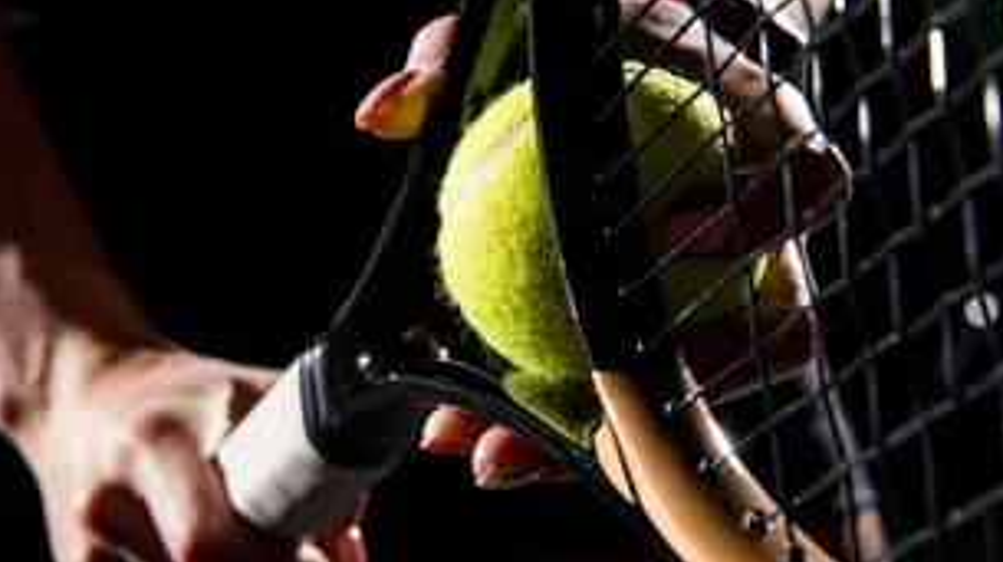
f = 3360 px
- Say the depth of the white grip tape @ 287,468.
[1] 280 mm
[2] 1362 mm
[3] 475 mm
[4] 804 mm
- 4
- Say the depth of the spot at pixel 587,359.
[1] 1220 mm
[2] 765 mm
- 2
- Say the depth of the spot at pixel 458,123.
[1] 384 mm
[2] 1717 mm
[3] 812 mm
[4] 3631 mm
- 3
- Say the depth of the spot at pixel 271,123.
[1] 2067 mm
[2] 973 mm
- 2
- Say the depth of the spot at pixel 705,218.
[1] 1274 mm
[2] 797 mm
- 2
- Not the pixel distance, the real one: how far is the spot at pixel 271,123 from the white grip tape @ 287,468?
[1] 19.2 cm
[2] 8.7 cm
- 1
